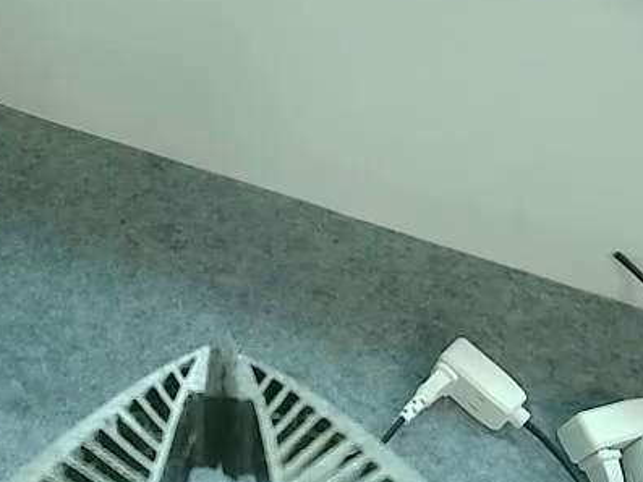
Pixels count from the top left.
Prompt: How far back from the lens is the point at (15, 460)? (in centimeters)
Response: roughly 37 centimeters

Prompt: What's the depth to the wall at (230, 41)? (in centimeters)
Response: roughly 42 centimeters

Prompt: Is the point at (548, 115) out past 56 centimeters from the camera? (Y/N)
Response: N

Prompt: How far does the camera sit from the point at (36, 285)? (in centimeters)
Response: roughly 44 centimeters

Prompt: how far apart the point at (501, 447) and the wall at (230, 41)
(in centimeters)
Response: roughly 28 centimeters

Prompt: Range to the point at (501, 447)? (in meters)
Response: roughly 0.41 meters

